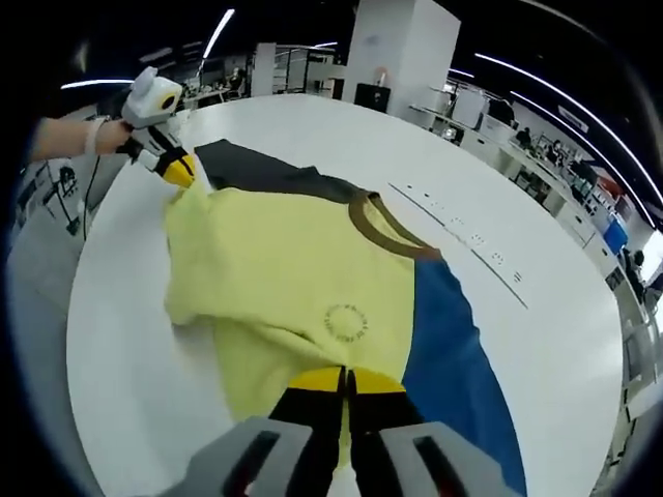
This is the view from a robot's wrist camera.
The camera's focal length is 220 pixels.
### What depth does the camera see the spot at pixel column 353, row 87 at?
2182 millimeters.

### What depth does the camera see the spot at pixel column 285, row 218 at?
242 millimeters.

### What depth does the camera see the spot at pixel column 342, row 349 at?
155 millimeters.

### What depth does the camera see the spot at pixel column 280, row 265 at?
197 millimeters.

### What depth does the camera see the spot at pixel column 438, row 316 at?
186 millimeters.

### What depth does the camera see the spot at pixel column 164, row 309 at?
152 millimeters.

